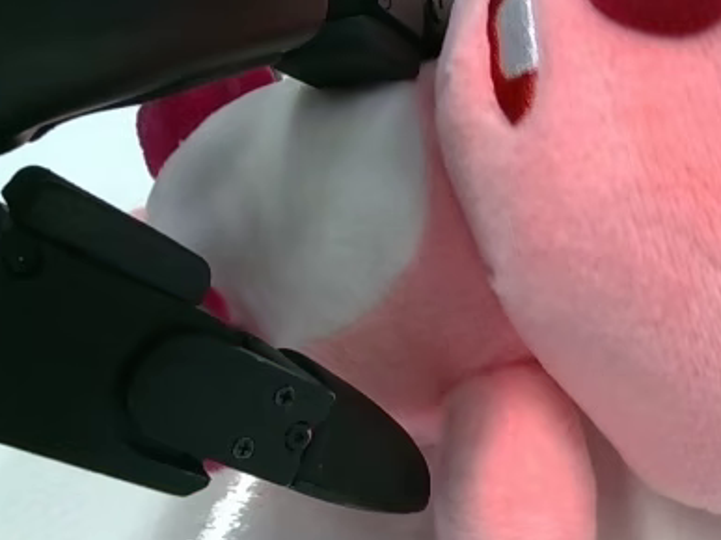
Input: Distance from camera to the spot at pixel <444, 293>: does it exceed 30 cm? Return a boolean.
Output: False
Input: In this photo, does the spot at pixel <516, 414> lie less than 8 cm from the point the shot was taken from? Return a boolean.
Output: False
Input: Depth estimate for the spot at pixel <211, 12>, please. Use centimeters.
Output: Approx. 7.2 cm
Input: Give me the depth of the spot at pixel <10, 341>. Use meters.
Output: Approx. 0.084 m
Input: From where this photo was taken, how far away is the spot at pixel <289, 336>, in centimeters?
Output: Approx. 12.7 cm
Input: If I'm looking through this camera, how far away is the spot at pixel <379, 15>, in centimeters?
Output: Approx. 11.5 cm
